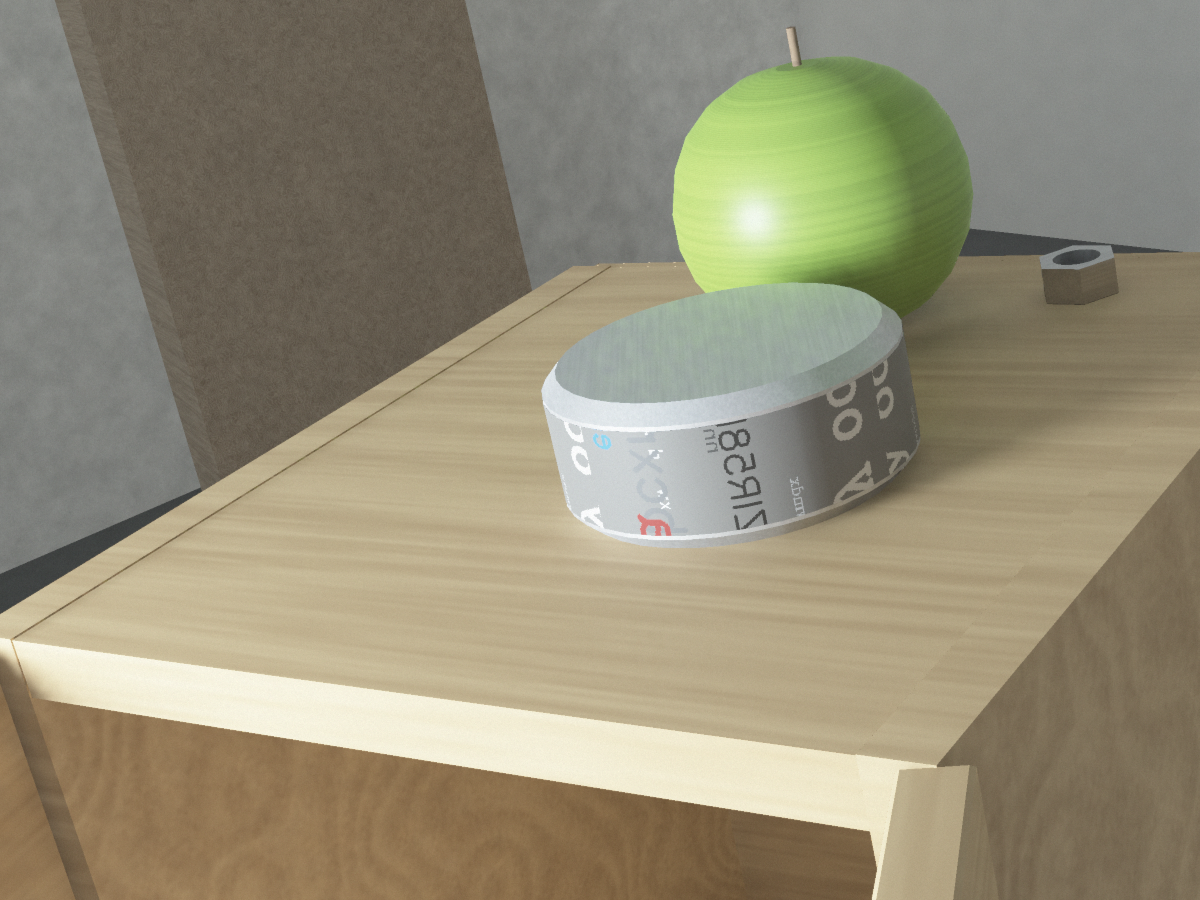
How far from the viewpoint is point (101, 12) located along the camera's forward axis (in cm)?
284.0

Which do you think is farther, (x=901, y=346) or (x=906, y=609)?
(x=901, y=346)

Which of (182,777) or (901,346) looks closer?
(901,346)

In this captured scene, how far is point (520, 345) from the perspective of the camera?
0.632 metres

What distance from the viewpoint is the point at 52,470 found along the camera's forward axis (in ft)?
13.970

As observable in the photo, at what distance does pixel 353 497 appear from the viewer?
0.540 meters

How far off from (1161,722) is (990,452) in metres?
0.074

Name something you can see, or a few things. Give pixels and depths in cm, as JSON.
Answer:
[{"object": "nut", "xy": [1079, 274], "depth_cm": 55.6}]

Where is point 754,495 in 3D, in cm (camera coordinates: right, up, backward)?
(3.3, -1.0, -45.2)

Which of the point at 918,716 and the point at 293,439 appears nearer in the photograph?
the point at 918,716

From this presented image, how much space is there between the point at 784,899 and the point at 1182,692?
340mm

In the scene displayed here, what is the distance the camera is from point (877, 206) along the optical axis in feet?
1.745

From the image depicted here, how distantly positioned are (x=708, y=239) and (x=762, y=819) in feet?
0.926

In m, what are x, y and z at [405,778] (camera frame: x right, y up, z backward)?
(-0.057, -0.097, -0.617)

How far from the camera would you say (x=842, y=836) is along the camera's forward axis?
2.423 feet

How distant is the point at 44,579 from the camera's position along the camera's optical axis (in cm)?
414.4

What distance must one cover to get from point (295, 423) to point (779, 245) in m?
2.613

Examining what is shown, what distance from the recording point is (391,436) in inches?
22.78
